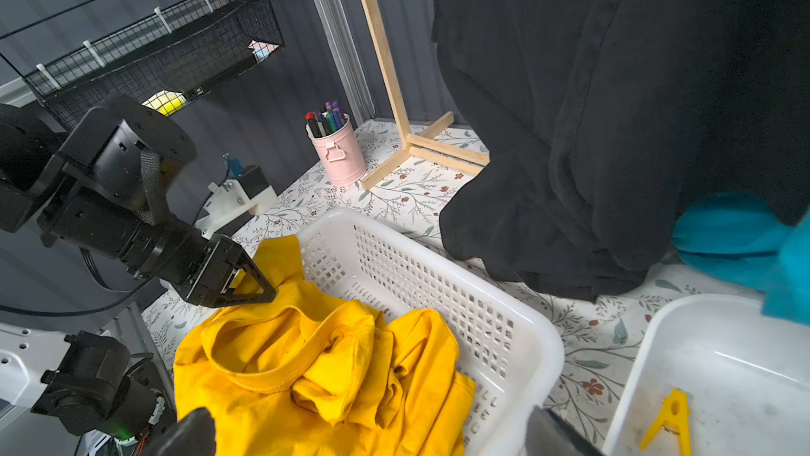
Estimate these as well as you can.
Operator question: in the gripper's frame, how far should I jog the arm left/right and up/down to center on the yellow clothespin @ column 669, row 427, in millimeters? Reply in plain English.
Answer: To line the gripper up with the yellow clothespin @ column 669, row 427 in its own frame, it should move 240 millimeters to the right and 154 millimeters down.
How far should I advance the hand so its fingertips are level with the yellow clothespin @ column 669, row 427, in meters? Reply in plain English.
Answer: For the fingertips to be even with the yellow clothespin @ column 669, row 427, the arm must advance 0.112 meters.
